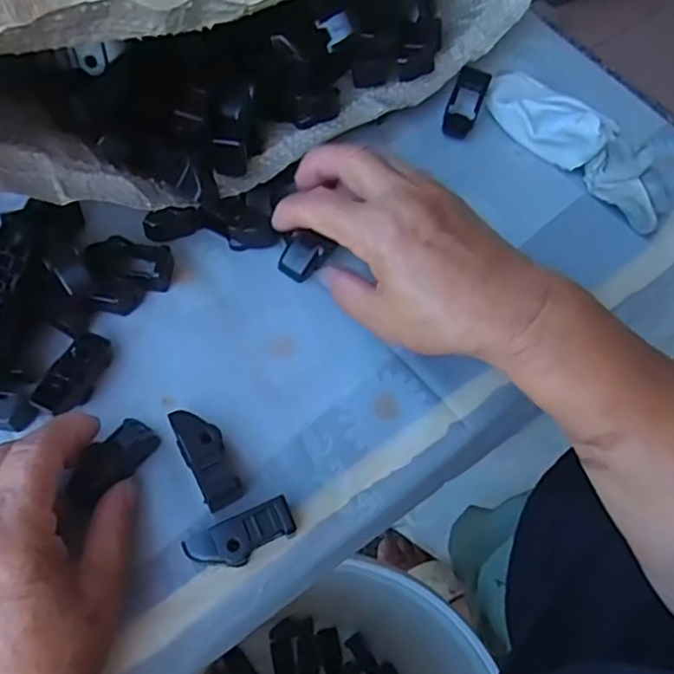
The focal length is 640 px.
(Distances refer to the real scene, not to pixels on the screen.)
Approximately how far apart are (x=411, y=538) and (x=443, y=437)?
460mm

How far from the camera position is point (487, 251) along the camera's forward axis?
300 millimetres

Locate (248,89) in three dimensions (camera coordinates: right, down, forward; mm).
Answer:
(-50, -138, 357)

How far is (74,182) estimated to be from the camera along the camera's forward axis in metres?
0.303

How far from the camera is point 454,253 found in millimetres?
294

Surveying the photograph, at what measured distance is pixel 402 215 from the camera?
0.295 meters

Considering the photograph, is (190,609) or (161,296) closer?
(190,609)

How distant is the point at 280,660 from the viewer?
0.713m

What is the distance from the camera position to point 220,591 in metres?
0.296

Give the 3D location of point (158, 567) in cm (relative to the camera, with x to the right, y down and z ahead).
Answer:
(-8.2, 10.6, 29.5)

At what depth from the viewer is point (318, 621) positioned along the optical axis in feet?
2.416

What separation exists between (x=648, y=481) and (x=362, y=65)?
0.986 feet

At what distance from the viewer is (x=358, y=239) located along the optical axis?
0.994 ft

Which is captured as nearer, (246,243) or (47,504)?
(47,504)

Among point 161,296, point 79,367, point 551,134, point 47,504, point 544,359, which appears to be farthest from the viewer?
point 551,134

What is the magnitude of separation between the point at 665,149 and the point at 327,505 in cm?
35.5

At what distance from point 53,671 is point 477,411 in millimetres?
231

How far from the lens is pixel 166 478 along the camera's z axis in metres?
0.316

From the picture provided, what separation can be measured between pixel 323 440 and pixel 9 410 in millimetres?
154

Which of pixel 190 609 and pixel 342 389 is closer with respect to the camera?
pixel 190 609

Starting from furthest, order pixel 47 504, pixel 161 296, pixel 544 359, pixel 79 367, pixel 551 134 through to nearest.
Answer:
pixel 551 134 > pixel 161 296 > pixel 79 367 > pixel 544 359 > pixel 47 504

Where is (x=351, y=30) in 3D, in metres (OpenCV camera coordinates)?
(0.009, -0.194, 0.404)

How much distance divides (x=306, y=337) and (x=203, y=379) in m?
0.061
